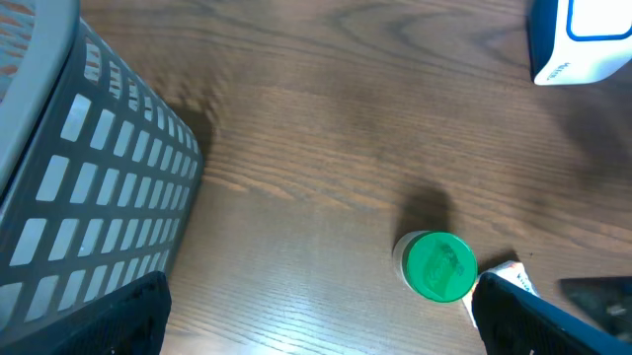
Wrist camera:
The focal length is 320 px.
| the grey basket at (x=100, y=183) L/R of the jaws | left |
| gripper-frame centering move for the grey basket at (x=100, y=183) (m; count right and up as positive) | -0.144, -0.024 |
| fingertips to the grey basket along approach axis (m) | 0.116 |
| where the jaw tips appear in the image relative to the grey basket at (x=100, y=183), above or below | below |
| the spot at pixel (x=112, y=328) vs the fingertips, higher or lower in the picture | lower |
